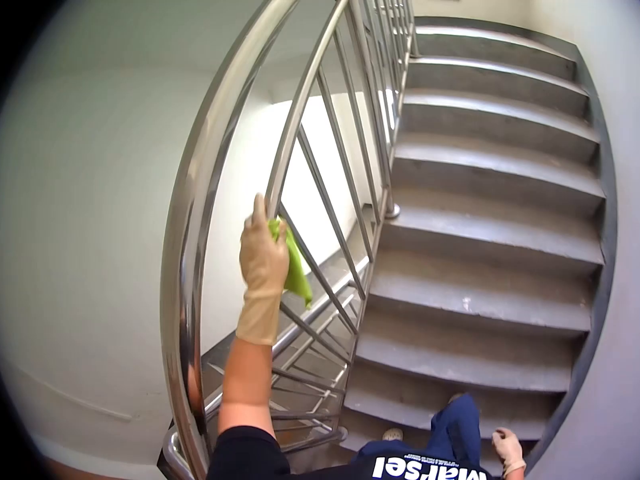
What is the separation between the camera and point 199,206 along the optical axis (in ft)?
0.875

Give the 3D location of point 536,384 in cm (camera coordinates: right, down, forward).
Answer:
(90.1, 62.9, 59.6)

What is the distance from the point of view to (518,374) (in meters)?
0.675

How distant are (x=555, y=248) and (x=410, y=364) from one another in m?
0.845

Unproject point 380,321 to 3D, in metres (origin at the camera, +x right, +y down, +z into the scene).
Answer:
(0.273, 0.377, 1.064)

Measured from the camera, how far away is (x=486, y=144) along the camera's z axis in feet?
3.134

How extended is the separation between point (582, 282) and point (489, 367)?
1.941ft

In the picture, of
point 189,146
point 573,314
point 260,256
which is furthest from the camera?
point 573,314

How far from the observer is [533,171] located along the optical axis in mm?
734

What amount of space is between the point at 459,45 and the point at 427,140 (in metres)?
0.776

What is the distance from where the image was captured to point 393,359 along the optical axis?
3.256ft

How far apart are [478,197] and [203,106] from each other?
3.358 ft

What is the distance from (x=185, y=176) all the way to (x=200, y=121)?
7.1 centimetres

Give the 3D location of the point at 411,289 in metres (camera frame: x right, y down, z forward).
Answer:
(0.392, 0.215, 0.992)

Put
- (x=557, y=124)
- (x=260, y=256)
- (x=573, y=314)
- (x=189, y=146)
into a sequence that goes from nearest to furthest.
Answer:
(x=189, y=146) < (x=260, y=256) < (x=573, y=314) < (x=557, y=124)

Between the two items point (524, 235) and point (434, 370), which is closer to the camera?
point (524, 235)

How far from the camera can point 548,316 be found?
657 mm

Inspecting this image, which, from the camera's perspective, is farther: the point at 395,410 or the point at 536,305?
the point at 395,410

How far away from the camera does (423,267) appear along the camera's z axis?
3.223 feet

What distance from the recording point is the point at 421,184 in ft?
3.305

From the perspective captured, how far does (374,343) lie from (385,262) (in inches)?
15.29

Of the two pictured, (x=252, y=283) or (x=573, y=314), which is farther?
(x=573, y=314)

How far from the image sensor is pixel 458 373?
0.832 metres
